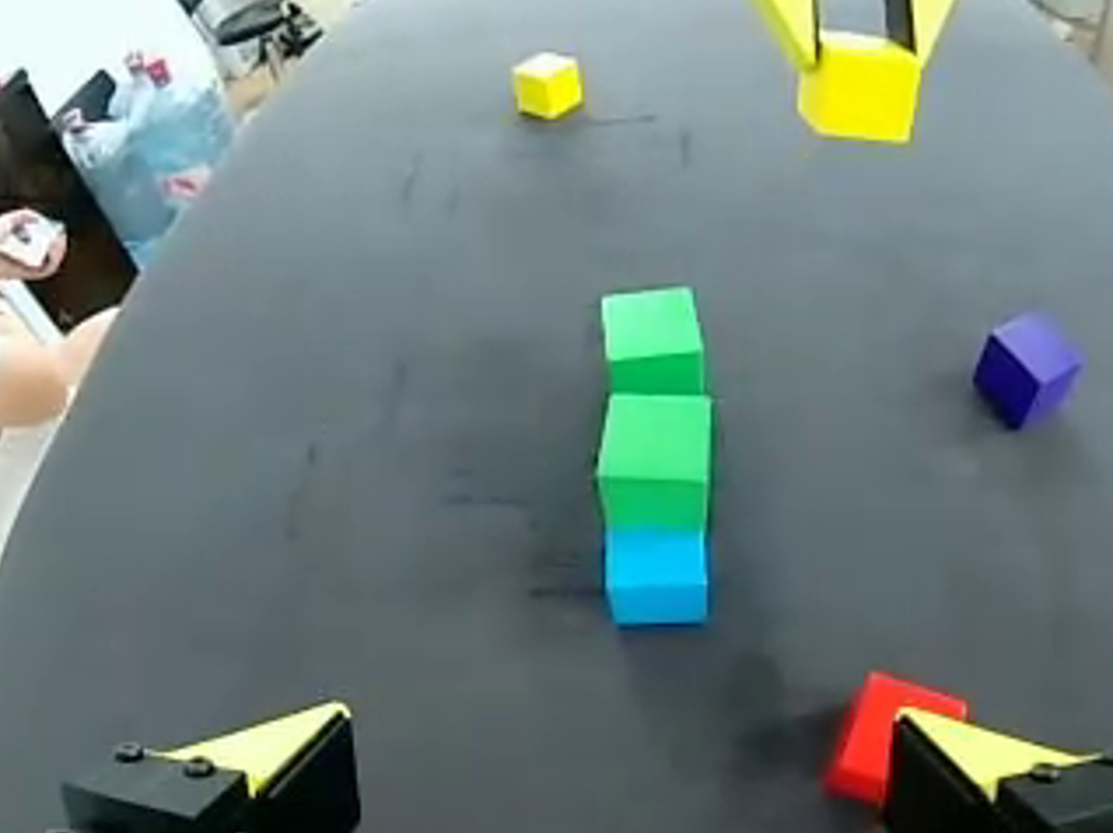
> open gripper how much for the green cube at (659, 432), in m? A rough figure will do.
0.03m
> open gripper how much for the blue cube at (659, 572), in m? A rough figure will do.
0.03m
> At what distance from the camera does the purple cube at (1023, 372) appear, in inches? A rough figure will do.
10in
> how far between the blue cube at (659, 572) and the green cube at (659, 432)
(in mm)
42mm
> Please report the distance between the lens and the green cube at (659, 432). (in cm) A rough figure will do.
21cm
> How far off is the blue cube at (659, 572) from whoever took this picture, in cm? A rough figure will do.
22cm
